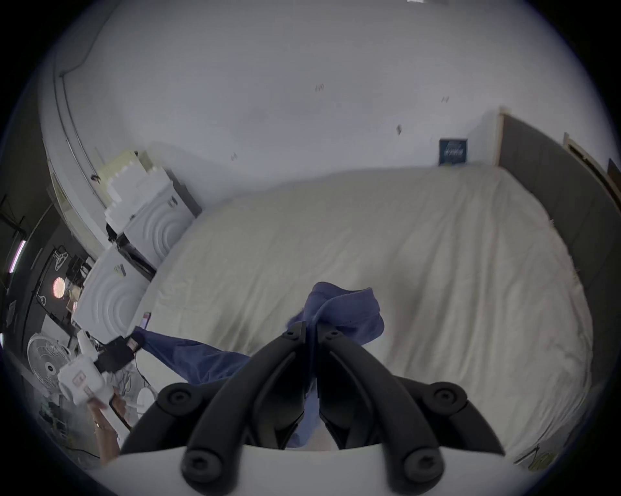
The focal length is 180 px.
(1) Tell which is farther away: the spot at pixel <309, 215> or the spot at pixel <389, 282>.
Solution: the spot at pixel <309, 215>
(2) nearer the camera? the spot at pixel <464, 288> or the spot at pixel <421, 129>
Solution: the spot at pixel <464, 288>
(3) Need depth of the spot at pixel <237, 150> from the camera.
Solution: 1004 mm
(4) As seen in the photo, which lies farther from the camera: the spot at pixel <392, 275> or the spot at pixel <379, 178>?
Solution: the spot at pixel <379, 178>
